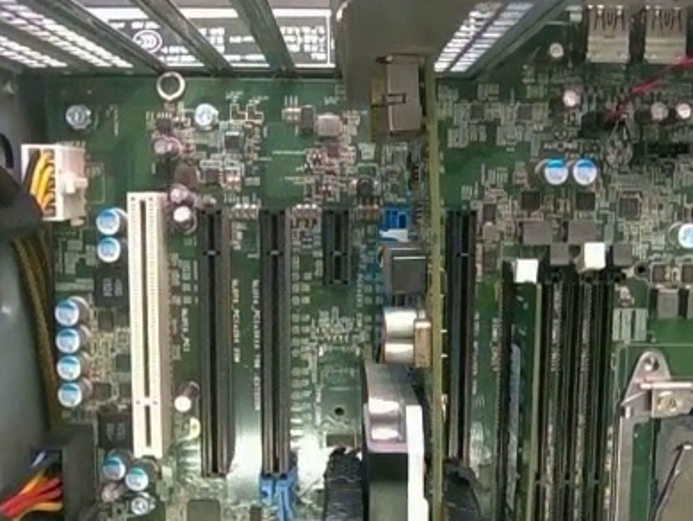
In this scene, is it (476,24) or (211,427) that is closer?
(476,24)

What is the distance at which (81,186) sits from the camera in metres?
0.221

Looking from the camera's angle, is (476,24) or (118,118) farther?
(118,118)

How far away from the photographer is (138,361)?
226 millimetres

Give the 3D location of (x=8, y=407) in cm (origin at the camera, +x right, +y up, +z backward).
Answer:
(-10.6, -4.6, -22.0)

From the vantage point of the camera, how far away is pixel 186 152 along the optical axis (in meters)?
0.232

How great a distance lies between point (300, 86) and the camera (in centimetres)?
23.1

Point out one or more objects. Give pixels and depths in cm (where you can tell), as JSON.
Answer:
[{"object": "motherboard", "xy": [505, 147], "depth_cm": 23.2}, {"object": "gpu", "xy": [398, 423]}]

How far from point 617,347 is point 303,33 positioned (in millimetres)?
148

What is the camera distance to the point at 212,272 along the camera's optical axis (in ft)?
0.763

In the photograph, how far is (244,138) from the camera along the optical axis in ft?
0.763

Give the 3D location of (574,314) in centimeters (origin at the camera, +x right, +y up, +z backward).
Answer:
(7.7, -1.8, -23.5)

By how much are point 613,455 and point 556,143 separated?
0.109 m

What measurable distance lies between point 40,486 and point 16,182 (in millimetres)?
91

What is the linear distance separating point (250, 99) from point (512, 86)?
8.6cm

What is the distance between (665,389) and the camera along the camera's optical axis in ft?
0.776

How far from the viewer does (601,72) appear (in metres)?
0.228
